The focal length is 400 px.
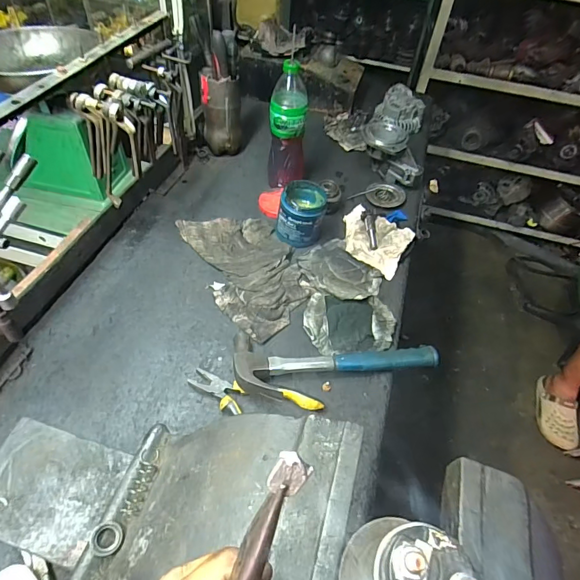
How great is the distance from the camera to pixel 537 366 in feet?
5.677

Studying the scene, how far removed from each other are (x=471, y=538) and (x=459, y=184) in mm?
2175

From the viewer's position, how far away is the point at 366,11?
191.6 cm

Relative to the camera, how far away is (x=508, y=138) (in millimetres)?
1871

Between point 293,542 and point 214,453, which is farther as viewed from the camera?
point 214,453

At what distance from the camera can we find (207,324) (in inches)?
27.06

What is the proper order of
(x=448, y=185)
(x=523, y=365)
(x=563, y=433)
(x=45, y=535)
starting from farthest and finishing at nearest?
1. (x=448, y=185)
2. (x=523, y=365)
3. (x=563, y=433)
4. (x=45, y=535)

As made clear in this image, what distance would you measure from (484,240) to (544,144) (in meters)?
0.546

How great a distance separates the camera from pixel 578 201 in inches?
81.26

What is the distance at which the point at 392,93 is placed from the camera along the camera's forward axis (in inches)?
46.38

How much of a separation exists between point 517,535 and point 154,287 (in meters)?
0.641

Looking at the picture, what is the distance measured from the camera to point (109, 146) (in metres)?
0.609

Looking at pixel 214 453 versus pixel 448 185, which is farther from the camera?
pixel 448 185

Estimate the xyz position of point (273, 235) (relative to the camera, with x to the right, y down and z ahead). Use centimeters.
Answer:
(-3.5, -11.3, 82.1)

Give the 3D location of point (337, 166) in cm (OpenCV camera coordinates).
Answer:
(12.3, -31.9, 102.4)

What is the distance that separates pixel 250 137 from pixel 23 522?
0.971 metres

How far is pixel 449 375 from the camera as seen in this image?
5.456ft

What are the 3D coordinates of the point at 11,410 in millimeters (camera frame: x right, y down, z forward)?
(-400, 174, 571)

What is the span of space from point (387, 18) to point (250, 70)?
1.135 meters

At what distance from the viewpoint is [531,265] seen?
83.00 inches

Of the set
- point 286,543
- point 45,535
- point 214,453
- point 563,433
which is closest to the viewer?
point 286,543

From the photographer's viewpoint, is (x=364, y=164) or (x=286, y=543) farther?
(x=364, y=164)

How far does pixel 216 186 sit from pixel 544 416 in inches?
59.32
